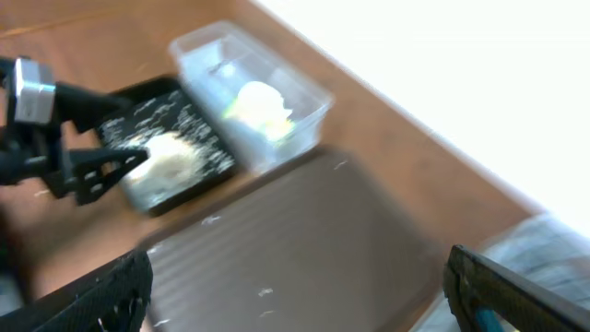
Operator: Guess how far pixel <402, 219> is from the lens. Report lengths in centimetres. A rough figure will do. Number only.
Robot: 51
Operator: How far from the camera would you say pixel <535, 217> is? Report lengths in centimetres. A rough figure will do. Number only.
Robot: 55
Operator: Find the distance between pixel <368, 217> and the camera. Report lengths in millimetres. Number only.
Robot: 509
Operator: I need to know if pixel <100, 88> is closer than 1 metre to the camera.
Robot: Yes
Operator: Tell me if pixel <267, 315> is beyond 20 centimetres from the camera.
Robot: Yes
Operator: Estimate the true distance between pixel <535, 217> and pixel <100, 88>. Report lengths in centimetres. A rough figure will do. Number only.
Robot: 90
